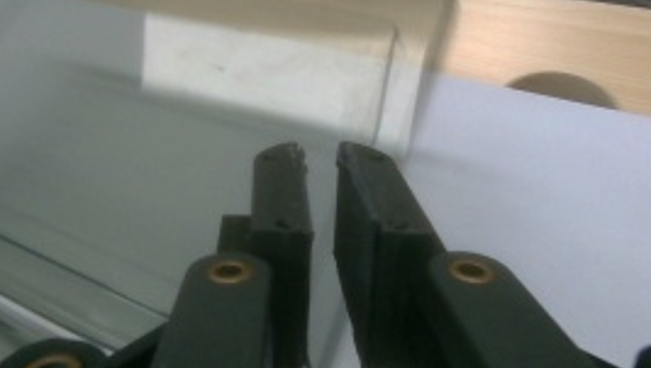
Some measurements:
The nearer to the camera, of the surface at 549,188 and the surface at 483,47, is the surface at 549,188.
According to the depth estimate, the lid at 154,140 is 8.8in from the camera.
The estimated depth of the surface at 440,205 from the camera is 7.8in.
